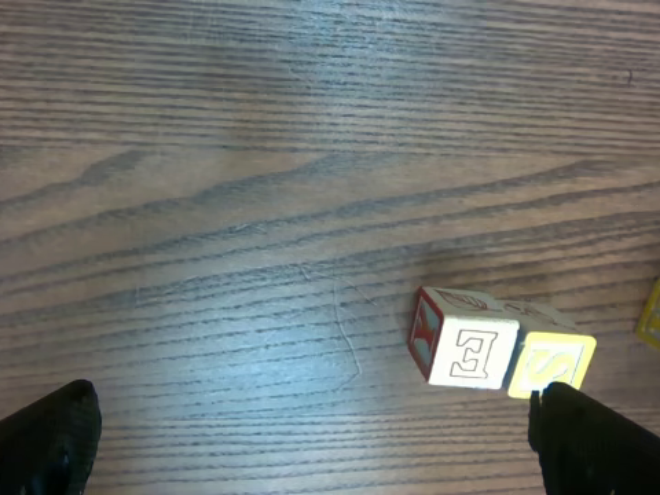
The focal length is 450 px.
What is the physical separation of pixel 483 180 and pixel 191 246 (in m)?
0.12

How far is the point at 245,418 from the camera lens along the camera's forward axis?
20.3 centimetres

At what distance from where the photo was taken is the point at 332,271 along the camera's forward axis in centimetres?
18.7

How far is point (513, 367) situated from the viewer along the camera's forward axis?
6.95 inches

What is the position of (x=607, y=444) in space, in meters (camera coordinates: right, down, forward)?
(0.046, 0.032, 0.075)

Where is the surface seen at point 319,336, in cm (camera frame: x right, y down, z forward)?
(-0.5, 3.9, 19.5)

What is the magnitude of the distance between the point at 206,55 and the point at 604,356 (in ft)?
0.72

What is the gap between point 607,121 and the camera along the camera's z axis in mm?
181

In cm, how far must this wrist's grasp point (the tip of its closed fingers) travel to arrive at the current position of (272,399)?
11.5

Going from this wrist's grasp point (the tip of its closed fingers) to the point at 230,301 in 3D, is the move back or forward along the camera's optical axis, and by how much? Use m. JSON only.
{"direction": "forward", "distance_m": 0.090}

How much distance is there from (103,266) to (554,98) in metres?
0.19

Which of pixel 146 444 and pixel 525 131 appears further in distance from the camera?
pixel 146 444

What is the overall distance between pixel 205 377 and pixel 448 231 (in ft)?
0.40

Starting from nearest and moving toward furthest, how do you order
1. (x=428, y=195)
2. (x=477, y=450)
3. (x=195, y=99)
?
(x=195, y=99), (x=428, y=195), (x=477, y=450)

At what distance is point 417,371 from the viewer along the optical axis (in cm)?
20.7

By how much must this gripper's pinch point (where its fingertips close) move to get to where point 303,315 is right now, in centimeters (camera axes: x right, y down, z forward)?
(-0.7, -0.5, 9.6)

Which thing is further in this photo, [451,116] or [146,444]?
[146,444]

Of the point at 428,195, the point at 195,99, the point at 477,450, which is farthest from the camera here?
the point at 477,450

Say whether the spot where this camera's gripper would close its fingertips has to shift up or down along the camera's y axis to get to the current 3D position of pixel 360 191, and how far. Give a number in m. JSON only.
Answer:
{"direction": "up", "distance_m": 0.056}

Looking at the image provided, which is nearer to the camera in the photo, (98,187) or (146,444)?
(98,187)

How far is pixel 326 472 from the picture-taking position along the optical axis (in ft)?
0.72

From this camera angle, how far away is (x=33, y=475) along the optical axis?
7.3 centimetres

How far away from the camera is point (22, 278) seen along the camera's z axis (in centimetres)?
17.1

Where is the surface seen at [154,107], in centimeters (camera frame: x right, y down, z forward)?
(-6.3, -5.0, 15.8)

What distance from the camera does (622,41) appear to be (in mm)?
172

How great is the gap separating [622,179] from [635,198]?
1.2 cm

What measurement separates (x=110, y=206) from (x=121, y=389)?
0.08 meters
